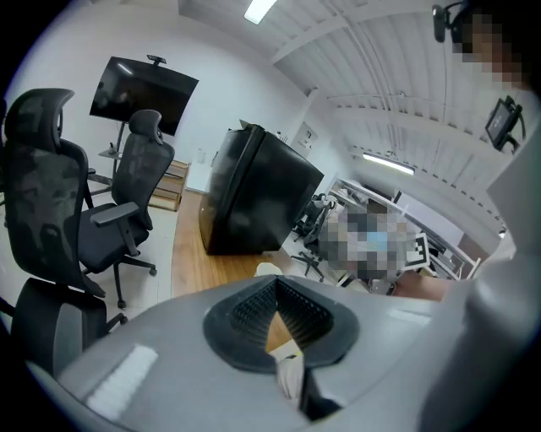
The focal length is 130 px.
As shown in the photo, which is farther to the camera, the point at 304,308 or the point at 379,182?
the point at 379,182

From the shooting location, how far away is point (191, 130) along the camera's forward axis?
137.8 centimetres

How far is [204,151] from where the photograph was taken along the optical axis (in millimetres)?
1614

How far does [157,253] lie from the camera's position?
3.164 feet

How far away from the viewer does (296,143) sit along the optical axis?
6.898 feet

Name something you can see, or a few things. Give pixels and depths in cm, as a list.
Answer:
- cup [269,270]: 45.6 cm

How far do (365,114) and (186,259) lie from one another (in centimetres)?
299.8

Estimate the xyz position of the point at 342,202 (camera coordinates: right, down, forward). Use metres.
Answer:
(2.118, -0.370, 3.566)

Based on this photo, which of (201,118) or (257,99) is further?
(257,99)

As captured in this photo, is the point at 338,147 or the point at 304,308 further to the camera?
the point at 338,147

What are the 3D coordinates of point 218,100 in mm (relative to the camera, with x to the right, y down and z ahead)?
(-743, -1566, 1330)

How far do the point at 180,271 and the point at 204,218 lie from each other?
25.5cm

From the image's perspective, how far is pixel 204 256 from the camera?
1.464ft

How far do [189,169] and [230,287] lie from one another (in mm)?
1527

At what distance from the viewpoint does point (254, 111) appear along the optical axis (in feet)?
5.341

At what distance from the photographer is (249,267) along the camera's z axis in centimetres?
51.5

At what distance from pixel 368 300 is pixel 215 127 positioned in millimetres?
2124

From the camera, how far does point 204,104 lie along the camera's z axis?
127.1 centimetres
